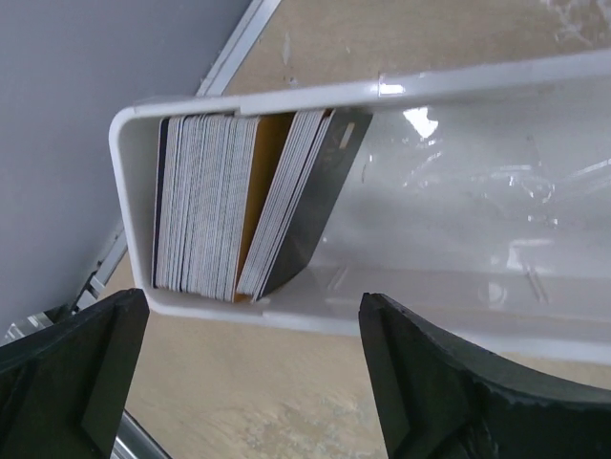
In the depth comparison of point x=121, y=159 and point x=236, y=426, the closer one is point x=121, y=159.
Comparing how far point x=323, y=169 and point x=242, y=428 are from the camera, the farther is point x=242, y=428.
The estimated distance from point x=312, y=367 to point x=242, y=428 is 81 millimeters.
The camera is separated from point x=312, y=367 by 250 millimeters.
Along the camera's viewing axis, point x=386, y=33 is 191 millimeters out.
The estimated depth of point x=550, y=112 from the camera is 180 millimeters.
